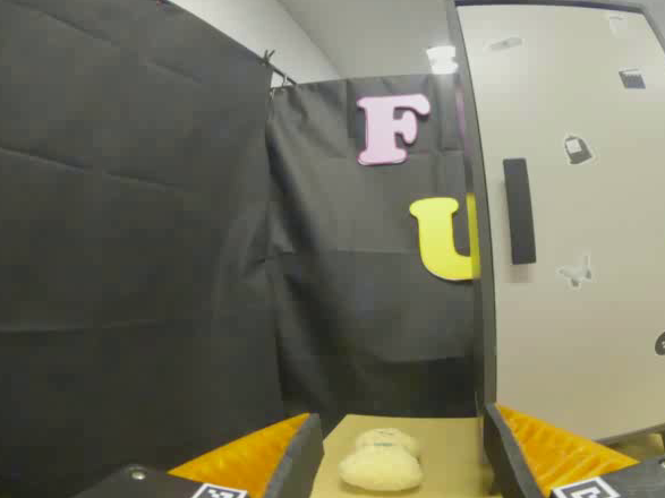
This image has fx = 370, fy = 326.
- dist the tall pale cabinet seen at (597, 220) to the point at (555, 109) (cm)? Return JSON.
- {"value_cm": 20.6}
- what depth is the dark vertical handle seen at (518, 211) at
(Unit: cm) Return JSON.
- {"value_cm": 46.1}
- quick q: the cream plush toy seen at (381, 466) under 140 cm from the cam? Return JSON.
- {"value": true}
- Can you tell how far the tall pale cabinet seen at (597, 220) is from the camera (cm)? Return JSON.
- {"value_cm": 42.5}
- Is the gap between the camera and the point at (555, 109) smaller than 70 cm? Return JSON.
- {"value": true}
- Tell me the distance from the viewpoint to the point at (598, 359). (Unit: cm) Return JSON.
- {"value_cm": 41.6}
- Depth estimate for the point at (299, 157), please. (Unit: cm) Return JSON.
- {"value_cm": 150.2}
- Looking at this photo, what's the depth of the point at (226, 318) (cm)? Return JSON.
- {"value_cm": 115.3}
